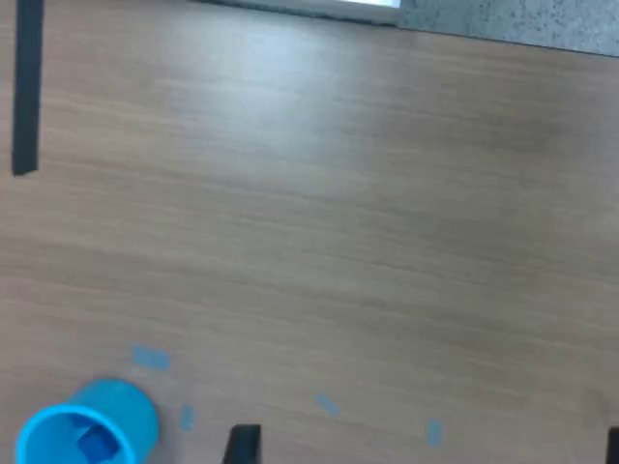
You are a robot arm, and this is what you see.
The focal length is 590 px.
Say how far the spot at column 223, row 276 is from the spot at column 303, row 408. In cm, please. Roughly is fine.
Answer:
Roughly 13 cm.
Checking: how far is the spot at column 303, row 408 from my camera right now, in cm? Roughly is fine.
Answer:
About 51 cm.
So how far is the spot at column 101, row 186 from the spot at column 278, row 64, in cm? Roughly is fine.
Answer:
Estimated: 18 cm.
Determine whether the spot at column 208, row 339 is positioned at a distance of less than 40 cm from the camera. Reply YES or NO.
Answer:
NO
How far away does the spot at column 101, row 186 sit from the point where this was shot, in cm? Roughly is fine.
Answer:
Maybe 50 cm.
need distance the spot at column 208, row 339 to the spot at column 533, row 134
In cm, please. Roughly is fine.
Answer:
It's about 31 cm.
